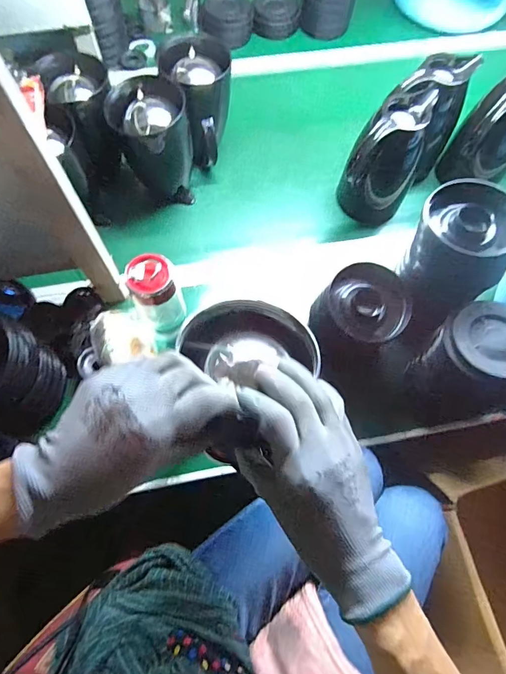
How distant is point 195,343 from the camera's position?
401 mm

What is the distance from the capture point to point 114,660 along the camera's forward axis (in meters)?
0.419

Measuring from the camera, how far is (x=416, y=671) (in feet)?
0.863

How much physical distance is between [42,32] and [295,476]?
3.144 feet

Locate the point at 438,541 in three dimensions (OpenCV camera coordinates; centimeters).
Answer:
(24.1, 26.6, 50.6)

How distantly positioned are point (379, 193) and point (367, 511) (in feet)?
2.021

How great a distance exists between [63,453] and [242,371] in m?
0.162

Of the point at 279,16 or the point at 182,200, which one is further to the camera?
the point at 279,16

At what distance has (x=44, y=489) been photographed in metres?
0.246

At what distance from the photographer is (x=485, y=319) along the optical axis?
512 mm

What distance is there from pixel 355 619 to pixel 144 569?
1.143 feet

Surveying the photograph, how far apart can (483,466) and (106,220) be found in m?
0.818

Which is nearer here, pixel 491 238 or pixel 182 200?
pixel 491 238

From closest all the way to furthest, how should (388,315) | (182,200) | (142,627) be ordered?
1. (142,627)
2. (388,315)
3. (182,200)

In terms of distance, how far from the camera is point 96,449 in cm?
24.4

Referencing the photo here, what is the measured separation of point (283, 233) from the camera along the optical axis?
871 mm

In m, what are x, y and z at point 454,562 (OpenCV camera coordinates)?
(0.301, 0.338, 0.583)

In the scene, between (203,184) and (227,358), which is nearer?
(227,358)

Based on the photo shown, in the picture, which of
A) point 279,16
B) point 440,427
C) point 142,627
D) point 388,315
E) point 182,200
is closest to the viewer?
point 142,627

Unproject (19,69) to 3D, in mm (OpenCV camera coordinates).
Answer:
(-464, -532, 770)

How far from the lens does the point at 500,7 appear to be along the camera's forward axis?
3.229 feet

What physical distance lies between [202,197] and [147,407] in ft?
2.108

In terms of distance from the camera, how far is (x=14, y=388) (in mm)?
526
